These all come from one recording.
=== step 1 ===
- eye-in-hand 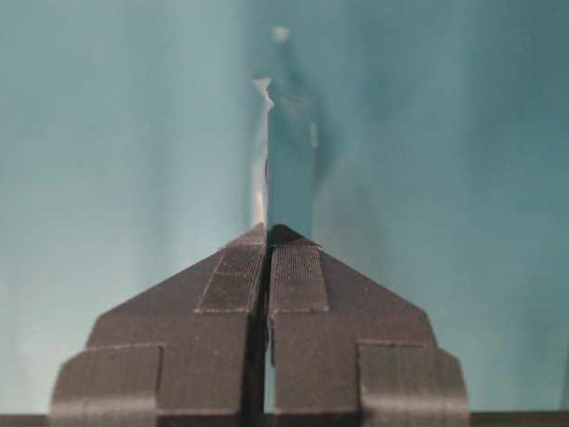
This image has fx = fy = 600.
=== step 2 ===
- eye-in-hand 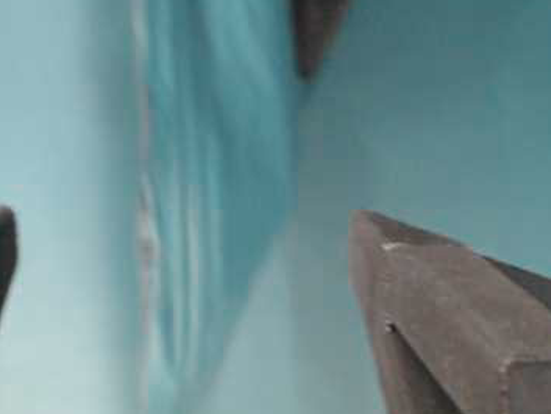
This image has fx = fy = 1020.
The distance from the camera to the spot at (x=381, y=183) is 331 mm.
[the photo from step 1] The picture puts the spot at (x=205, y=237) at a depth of 299 mm.
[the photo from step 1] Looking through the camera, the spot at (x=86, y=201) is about 302 mm away.
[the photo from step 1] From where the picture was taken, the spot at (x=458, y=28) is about 268 mm away.
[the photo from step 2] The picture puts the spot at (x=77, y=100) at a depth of 322 mm.
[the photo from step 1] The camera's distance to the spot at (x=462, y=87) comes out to 275 mm.
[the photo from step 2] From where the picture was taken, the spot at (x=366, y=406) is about 353 mm away.
